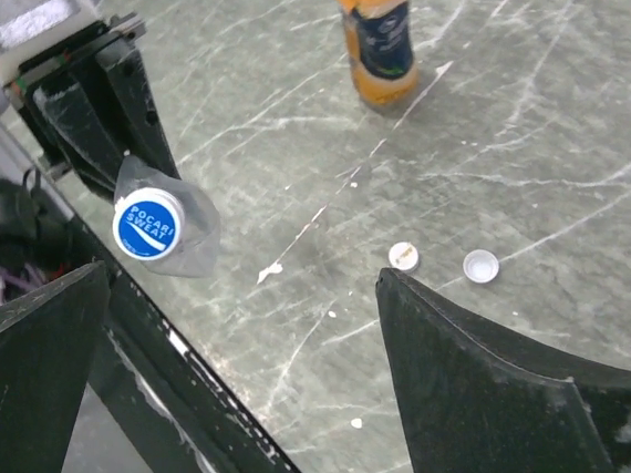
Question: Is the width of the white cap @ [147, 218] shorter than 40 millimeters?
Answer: yes

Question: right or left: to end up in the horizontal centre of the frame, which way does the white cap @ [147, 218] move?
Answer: right

